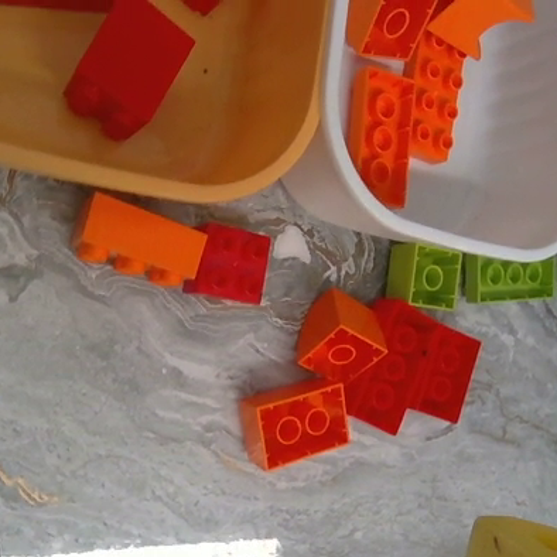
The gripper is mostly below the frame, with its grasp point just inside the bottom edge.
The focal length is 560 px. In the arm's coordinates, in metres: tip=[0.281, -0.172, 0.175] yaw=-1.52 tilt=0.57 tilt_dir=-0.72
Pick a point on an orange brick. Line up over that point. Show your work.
Orange brick: pixel (116, 232)
Going straight down, the gripper lands at: (74, 404)
Error right in the picture ≈ 0.012 m
Error up in the picture ≈ 0.070 m
Picture right, in the arm's axes = (cos(yaw), sin(yaw)) = (cos(-1.52), sin(-1.52)) = (0.051, -0.999)
Picture up, in the arm's axes = (-sin(yaw), cos(yaw)) = (0.999, 0.051)
Move = error right × picture right + error up × picture up = 0.012 × (0.051, -0.999) + 0.070 × (0.999, 0.051) = (0.071, -0.008) m
Goal = tip + move = (0.281, -0.172) + (0.071, -0.008) = (0.352, -0.180) m
Distance to move = √(0.071² + (-0.008)²) = 0.071 m
Lined up before moving (within 0.02 m)? 0.071 ≥ 0.02, so no
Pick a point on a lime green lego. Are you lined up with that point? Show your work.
Lime green lego: pixel (424, 274)
Going straight down, the gripper lands at: (74, 404)
Error right in the picture ≈ 0.173 m
Error up in the picture ≈ 0.059 m
Picture right, in the arm's axes = (cos(yaw), sin(yaw)) = (cos(-1.52), sin(-1.52)) = (0.051, -0.999)
Picture up, in the arm's axes = (-sin(yaw), cos(yaw)) = (0.999, 0.051)
Move = error right × picture right + error up × picture up = 0.173 × (0.051, -0.999) + 0.059 × (0.999, 0.051) = (0.068, -0.170) m
Goal = tip + move = (0.281, -0.172) + (0.068, -0.170) = (0.349, -0.342) m
Distance to move = √(0.068² + (-0.170)²) = 0.183 m
Lined up (within 0.02 m)? 0.183 ≥ 0.02, so no
